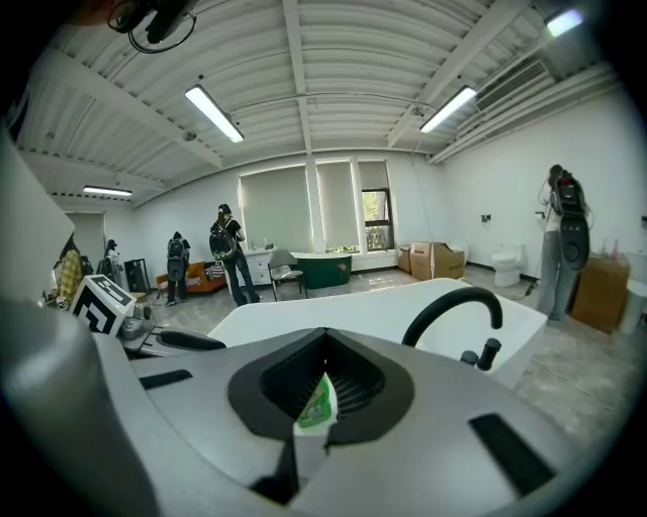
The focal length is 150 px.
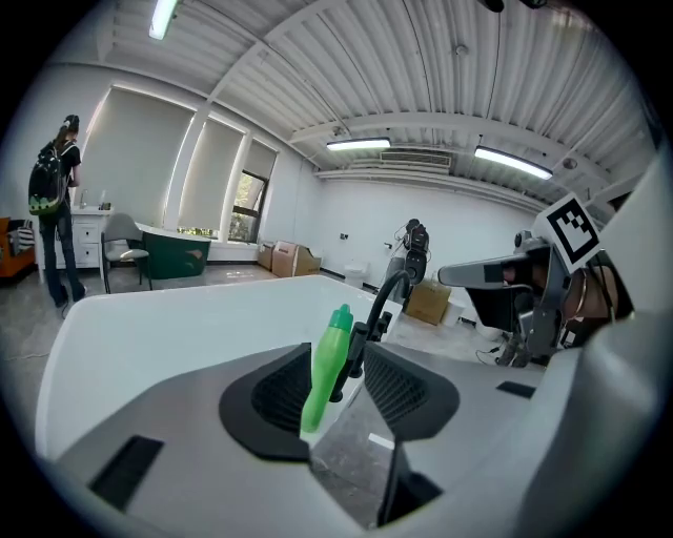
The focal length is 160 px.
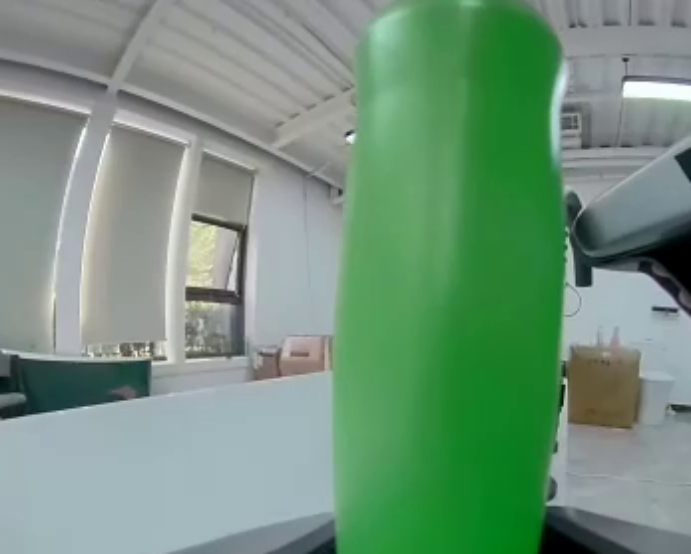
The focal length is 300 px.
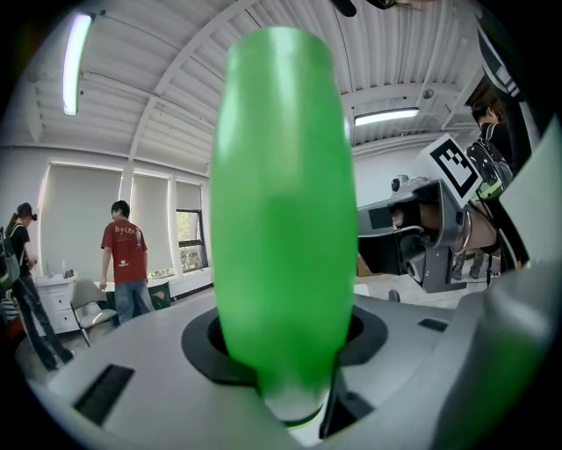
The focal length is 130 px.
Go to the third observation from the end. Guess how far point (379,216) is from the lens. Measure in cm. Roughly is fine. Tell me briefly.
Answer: 333 cm.
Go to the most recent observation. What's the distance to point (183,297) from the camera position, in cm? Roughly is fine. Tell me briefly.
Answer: Estimated at 205 cm.
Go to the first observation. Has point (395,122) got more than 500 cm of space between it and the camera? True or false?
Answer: False.
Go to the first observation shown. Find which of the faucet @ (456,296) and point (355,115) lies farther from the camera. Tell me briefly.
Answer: My answer is point (355,115).
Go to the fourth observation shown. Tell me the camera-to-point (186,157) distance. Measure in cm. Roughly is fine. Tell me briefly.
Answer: That's 229 cm.
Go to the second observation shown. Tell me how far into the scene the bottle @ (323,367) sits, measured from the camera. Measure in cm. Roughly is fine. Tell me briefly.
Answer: The camera is 17 cm from the bottle @ (323,367).
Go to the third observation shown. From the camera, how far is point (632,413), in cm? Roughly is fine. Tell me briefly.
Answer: That's 139 cm.
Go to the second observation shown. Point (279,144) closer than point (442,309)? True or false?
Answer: False.
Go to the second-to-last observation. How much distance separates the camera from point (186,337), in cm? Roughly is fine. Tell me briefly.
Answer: Point (186,337) sits about 307 cm away.
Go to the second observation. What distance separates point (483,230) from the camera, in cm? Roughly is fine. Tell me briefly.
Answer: I'd estimate 232 cm.
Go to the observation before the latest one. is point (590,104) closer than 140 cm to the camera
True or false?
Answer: False.
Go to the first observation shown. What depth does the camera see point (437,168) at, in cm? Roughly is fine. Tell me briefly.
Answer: Estimated at 289 cm.
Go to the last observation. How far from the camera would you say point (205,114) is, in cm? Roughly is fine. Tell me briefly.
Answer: Somewhere near 145 cm.
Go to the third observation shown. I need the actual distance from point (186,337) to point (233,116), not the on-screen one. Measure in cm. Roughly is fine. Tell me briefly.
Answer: I'd say 221 cm.
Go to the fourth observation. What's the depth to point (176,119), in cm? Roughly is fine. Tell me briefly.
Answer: I'd say 135 cm.
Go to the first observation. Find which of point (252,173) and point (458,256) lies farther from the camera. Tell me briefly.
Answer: The more distant is point (252,173).
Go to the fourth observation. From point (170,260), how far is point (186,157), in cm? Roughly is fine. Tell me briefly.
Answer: They're about 216 cm apart.
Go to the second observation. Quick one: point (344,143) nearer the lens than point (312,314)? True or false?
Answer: False.
